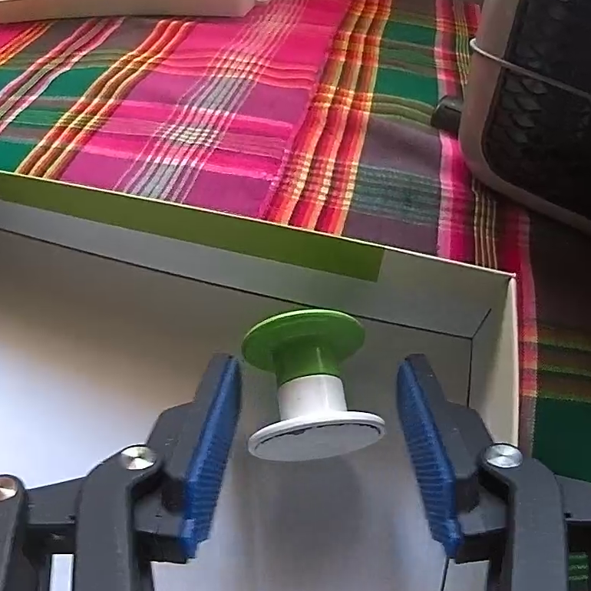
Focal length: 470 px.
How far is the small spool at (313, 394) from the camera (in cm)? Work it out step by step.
Physical size ~ 3.8 cm
Edge pixels: (308, 309), (318, 458)
Size in pixels = sqrt((318 - 308)**2 + (458 - 309)**2) = 149 px
Depth = focal length * physical size / size in pixels = 470 * 3.8 / 149 = 12.0 cm
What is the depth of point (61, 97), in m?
0.237
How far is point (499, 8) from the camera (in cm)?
14.2
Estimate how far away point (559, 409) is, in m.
0.134
